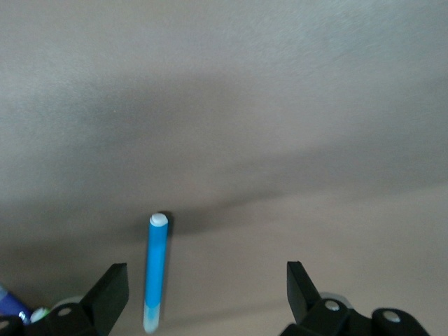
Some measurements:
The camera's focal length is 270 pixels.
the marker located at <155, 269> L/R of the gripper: left
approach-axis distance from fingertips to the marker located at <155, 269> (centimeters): 7.4
